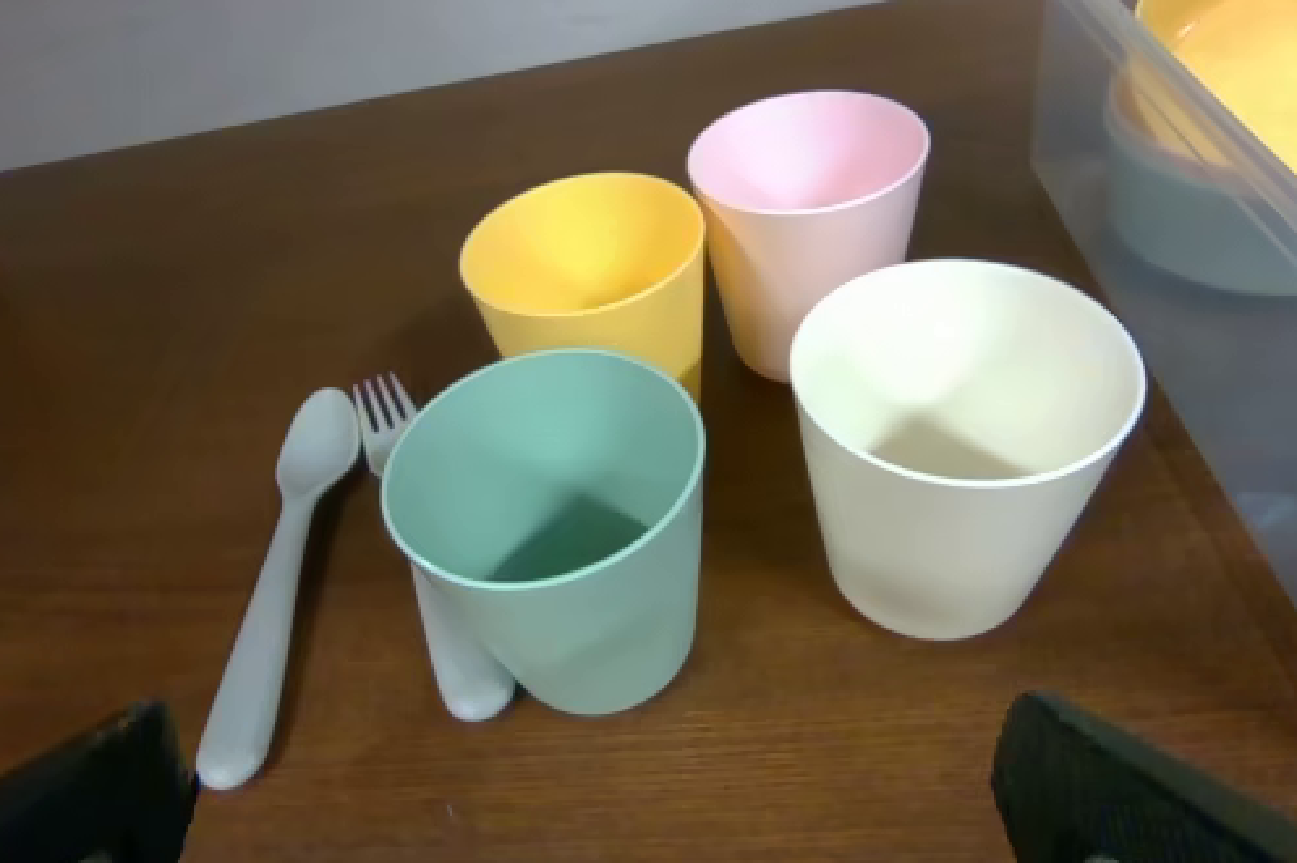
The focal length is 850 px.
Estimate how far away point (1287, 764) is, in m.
0.20
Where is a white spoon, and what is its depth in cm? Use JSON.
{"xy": [322, 440], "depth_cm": 33.2}
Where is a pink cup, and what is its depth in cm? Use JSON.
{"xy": [804, 163], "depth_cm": 31.0}
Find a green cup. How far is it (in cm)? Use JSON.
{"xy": [542, 477], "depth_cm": 25.1}
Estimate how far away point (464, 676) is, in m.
0.25
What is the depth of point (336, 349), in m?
0.39
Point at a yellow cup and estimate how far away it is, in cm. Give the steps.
Position in the image: (584, 252)
Edges: (466, 241), (701, 292)
Apparent size = √((701 - 466)² + (292 - 241)²) = 240 px
Real size ≈ 7.8 cm
Distance = focal length × real size / apparent size = 850 × 7.8 / 240 = 27.6 cm
